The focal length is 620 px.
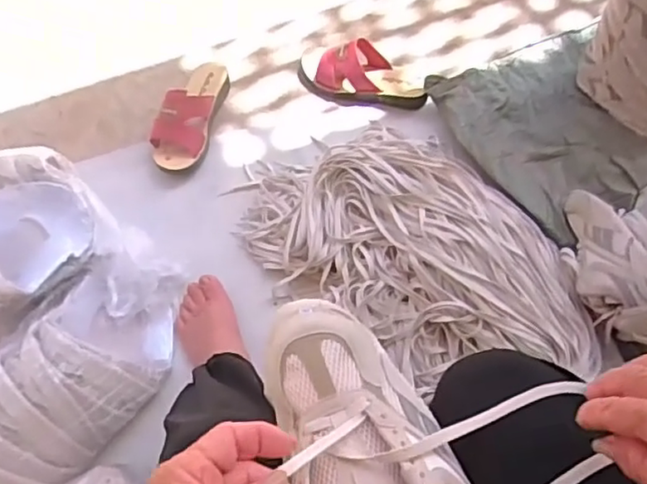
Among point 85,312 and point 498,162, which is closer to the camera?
point 85,312

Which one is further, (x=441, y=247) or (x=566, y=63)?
(x=566, y=63)

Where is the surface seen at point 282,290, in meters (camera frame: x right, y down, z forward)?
(-0.058, 0.068, 0.871)

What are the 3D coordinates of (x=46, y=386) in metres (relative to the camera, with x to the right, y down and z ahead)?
(-0.312, 0.163, 0.698)

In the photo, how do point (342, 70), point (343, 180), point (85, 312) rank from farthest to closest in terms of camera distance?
1. point (342, 70)
2. point (343, 180)
3. point (85, 312)

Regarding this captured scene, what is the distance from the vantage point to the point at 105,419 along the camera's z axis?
758 millimetres

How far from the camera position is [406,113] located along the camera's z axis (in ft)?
3.41

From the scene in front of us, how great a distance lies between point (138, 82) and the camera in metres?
1.12

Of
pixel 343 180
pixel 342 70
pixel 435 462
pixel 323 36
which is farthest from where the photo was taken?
pixel 323 36

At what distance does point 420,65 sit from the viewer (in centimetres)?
110.1

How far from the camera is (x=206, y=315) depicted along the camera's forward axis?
83.9 centimetres

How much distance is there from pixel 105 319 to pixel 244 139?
388mm

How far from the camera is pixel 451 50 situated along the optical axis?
1140 mm

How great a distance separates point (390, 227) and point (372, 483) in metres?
0.51

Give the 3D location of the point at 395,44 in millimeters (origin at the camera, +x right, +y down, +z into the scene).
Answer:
(133, -367, 1147)

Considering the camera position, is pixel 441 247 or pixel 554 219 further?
pixel 554 219

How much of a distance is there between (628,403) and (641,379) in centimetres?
2.4

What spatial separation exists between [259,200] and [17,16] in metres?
1.89

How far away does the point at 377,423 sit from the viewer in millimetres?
403

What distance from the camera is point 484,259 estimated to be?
31.93 inches

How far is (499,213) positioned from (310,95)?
0.42 metres

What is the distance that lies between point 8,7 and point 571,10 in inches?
80.45

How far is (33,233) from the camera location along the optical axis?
2.599ft
